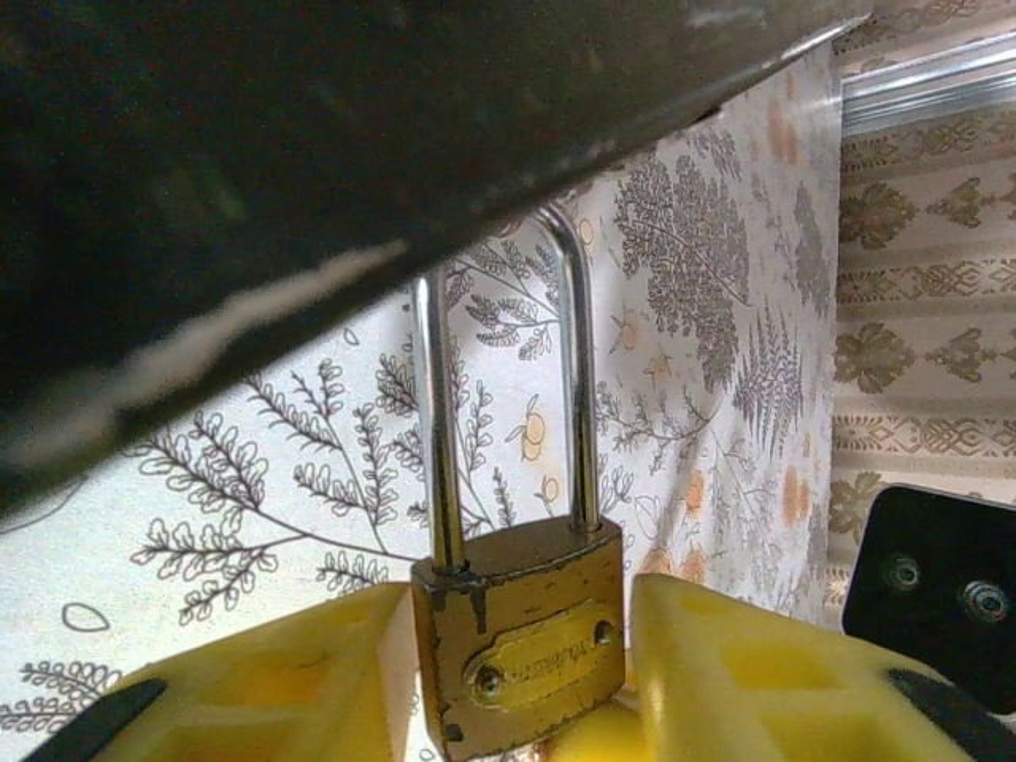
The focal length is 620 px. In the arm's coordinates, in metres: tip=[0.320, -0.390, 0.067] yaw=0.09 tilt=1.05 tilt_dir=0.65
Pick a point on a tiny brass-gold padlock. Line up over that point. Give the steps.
Tiny brass-gold padlock: at (516, 635)
Going straight down, the gripper lands at: (525, 608)
Gap right in the image ~ -0.006 m
Gap up in the image ~ -0.001 m
Image right, in the arm's axes = (cos(yaw), sin(yaw)) = (cos(0.09), sin(0.09)) = (0.996, 0.090)
Image up, in the arm's axes = (-sin(yaw), cos(yaw)) = (-0.090, 0.996)
Move = gap right * image right + gap up * image up = -0.006 * (0.996, 0.090) + (-0.001) * (-0.090, 0.996) = (-0.006, -0.002) m
Target = tip + move = (0.320, -0.390) + (-0.006, -0.002) = (0.314, -0.392) m
Length of the move = sqrt((-0.006)**2 + (-0.002)**2) = 0.006 m
Lined up before the move (within 0.02 m)? 0.006 < 0.02, so yes
